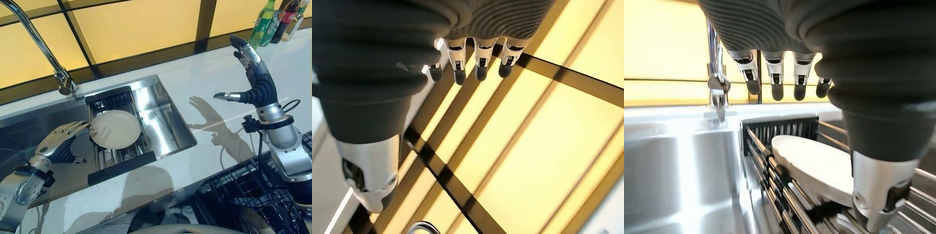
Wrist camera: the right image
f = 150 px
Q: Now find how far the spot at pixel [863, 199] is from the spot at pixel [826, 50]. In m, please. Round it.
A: Around 0.07 meters.
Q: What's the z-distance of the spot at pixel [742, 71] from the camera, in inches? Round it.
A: Around 6 inches.
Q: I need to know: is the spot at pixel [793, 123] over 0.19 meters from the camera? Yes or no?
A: Yes.
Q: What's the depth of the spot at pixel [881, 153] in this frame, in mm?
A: Around 60 millimeters.
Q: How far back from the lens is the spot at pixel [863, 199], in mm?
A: Around 75 millimeters.
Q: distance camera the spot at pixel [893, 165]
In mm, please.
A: Around 60 millimeters.
